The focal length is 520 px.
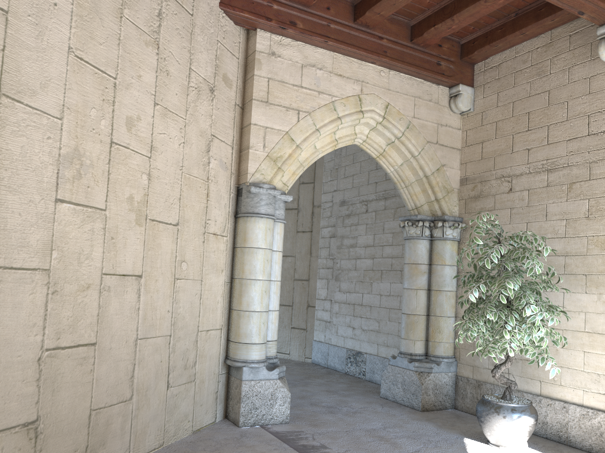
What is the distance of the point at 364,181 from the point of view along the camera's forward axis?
6255mm

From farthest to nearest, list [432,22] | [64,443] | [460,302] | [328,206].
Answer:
[328,206] → [432,22] → [460,302] → [64,443]

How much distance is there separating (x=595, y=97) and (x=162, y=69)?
3020 mm

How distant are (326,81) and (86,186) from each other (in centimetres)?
235

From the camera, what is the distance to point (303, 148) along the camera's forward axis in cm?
409

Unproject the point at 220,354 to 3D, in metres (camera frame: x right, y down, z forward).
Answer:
(-0.60, 0.76, 3.83)

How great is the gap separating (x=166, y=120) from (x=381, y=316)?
11.4 ft

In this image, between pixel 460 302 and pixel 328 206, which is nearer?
pixel 460 302

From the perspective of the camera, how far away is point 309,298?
7079 mm

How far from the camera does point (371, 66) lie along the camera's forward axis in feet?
14.5

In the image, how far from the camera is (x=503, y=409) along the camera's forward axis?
3506mm

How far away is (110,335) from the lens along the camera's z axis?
2712 mm

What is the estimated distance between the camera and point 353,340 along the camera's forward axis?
6.18 metres

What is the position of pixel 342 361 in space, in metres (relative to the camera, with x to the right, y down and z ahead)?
(0.48, 1.34, 6.32)

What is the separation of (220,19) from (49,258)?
2.22m

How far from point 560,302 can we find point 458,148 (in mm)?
1736

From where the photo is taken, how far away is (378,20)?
4.14m

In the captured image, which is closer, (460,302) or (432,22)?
(460,302)

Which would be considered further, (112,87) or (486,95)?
(486,95)

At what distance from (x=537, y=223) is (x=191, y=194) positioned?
267 centimetres

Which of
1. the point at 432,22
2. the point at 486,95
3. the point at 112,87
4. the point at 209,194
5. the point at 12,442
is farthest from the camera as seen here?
the point at 486,95

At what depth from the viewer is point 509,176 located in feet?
14.4

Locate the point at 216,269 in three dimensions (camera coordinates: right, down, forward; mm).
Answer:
(-615, 136, 3742)
